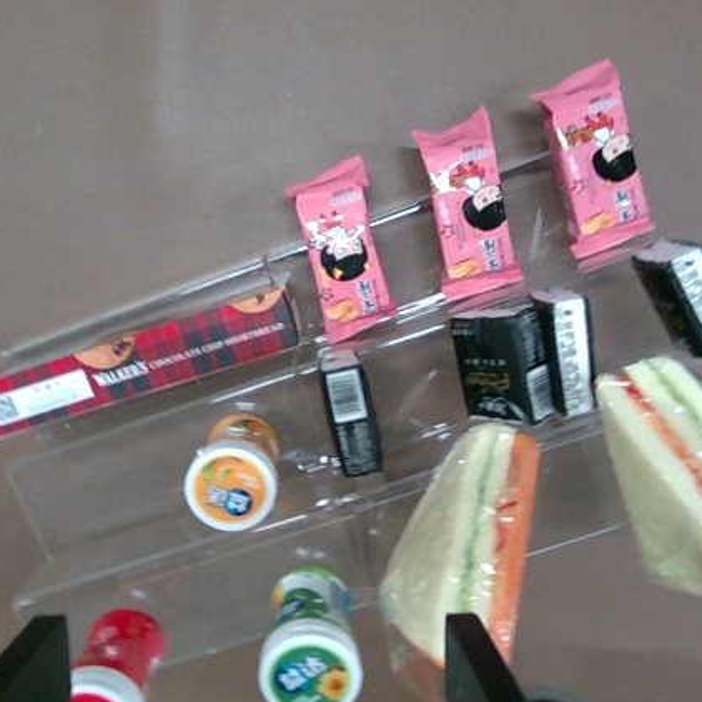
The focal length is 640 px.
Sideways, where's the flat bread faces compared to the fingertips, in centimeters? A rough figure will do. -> right by 10 cm
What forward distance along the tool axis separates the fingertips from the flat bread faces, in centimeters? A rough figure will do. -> 19 cm
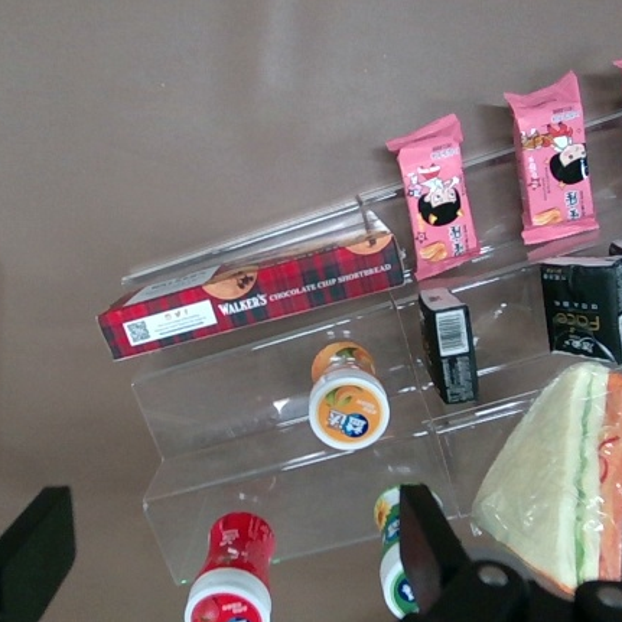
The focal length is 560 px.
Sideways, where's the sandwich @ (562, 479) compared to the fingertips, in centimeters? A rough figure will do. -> right by 18 cm
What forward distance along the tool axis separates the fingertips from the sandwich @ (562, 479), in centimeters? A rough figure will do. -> 17 cm
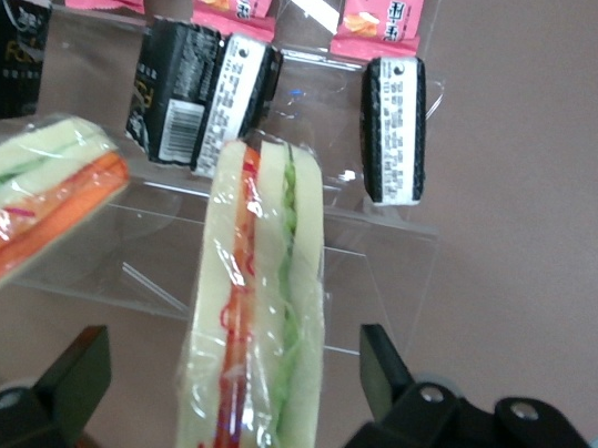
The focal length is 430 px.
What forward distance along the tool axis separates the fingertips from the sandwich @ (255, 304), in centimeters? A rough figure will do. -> 1 cm
